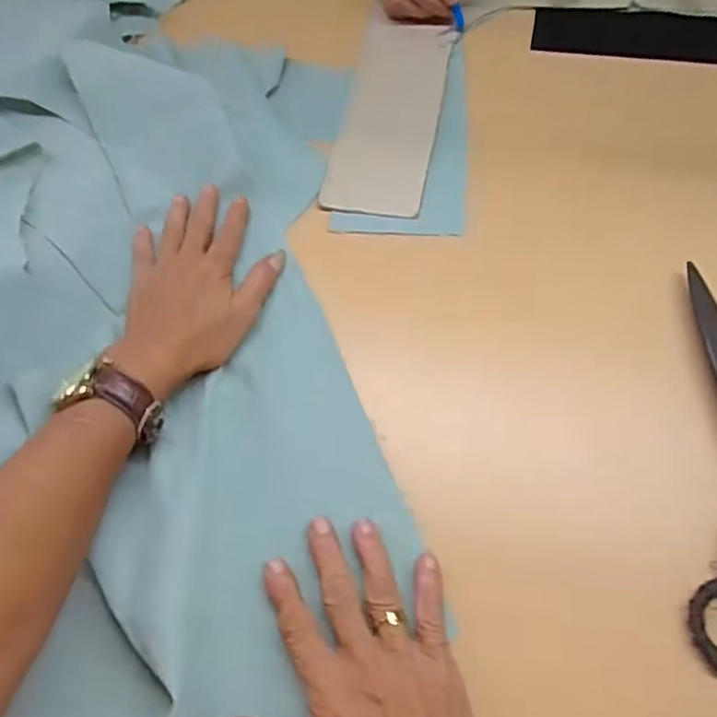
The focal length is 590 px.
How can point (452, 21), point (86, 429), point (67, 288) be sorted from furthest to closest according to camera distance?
point (452, 21) > point (67, 288) > point (86, 429)

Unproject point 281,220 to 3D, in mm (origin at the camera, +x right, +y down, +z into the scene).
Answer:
(-55, -99, 426)

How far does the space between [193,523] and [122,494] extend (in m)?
0.046

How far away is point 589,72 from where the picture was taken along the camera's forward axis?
476 mm

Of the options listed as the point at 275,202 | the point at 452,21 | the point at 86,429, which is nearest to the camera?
the point at 86,429

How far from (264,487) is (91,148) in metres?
0.284

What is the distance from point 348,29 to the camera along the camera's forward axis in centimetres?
51.8

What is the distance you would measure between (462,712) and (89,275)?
1.102 feet

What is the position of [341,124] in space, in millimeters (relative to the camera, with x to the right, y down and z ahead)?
(-13, -183, 465)

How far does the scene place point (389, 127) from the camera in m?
0.460

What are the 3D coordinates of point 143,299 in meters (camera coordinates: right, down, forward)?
(-0.135, -0.037, 0.371)

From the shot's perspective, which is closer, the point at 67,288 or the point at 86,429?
the point at 86,429

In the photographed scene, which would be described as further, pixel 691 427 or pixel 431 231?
pixel 431 231

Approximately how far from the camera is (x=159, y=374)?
1.089 feet

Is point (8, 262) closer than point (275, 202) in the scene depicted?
Yes

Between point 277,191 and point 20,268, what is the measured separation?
0.178 m

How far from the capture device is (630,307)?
1.245 ft

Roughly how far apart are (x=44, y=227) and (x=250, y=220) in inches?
5.34

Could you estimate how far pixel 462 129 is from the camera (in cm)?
44.7

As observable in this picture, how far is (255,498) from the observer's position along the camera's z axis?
13.66 inches

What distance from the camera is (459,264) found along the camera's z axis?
0.412m

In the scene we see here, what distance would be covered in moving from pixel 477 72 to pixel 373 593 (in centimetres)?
39.8

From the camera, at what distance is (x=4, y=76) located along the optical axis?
43.5cm
